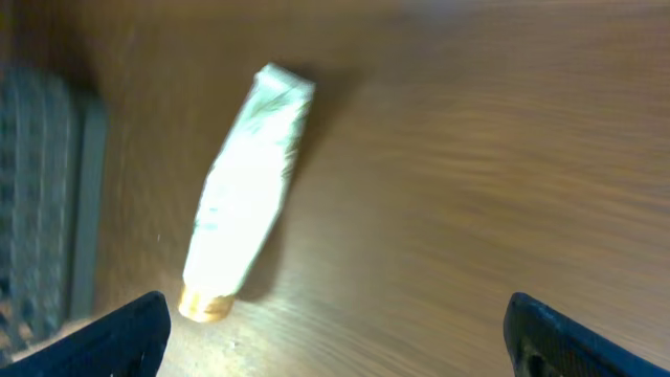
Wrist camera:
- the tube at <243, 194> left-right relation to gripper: left
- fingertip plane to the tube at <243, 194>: 0.179m
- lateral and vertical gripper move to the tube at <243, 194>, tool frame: left by 0.074m and down by 0.050m
